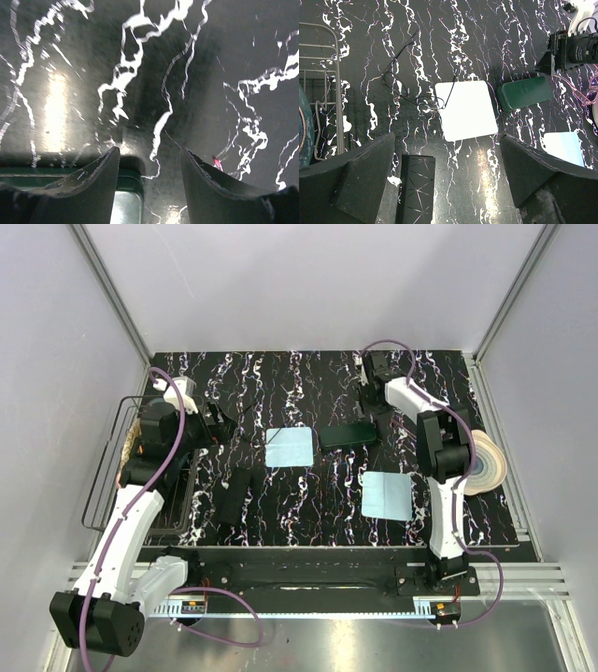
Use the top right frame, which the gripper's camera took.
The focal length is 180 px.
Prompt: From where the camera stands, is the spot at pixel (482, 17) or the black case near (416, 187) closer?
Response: The black case near (416, 187) is in front.

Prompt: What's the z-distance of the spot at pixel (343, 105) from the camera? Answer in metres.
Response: 0.337 m or so.

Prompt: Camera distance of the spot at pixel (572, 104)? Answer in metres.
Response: It's about 0.565 m away.

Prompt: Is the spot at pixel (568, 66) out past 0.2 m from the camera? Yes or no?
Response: Yes

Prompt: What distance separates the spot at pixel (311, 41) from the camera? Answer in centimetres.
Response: That's 34.4 cm.

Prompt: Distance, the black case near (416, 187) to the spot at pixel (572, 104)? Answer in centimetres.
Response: The distance is about 53.3 cm.

